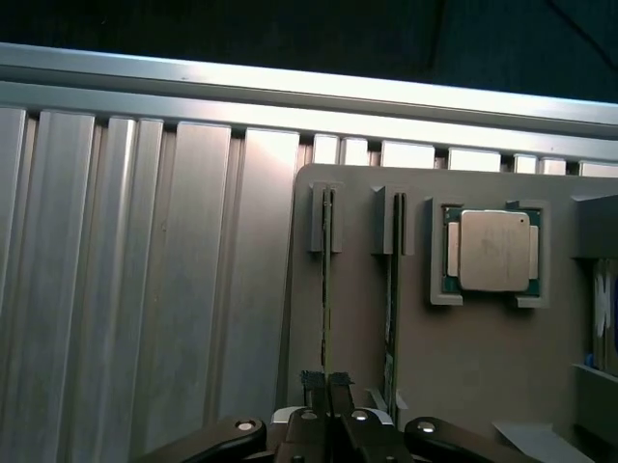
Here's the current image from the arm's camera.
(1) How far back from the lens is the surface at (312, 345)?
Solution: 8.2 inches
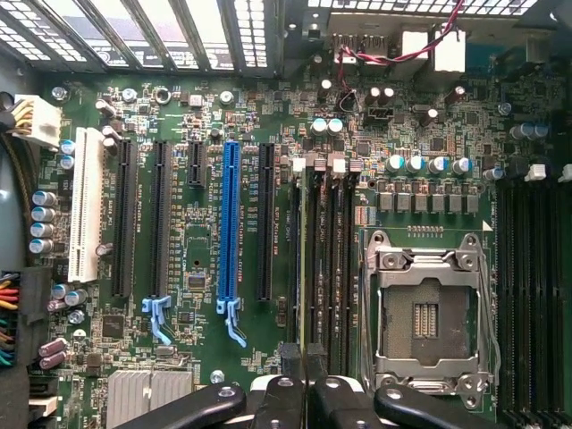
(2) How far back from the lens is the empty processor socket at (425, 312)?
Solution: 8.1 inches
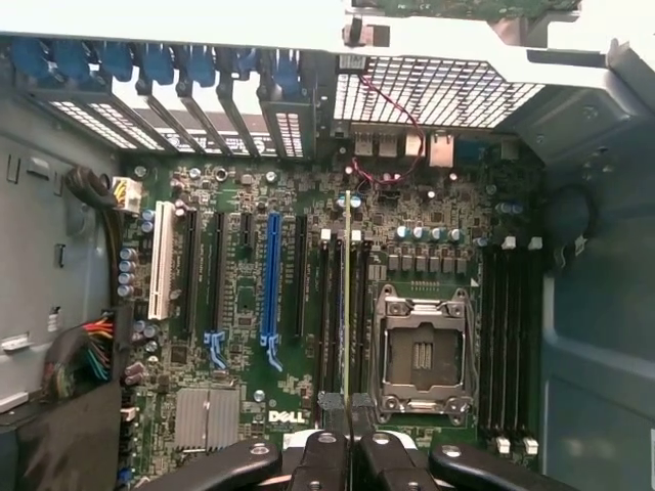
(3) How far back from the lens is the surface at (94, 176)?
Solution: 10.4 inches
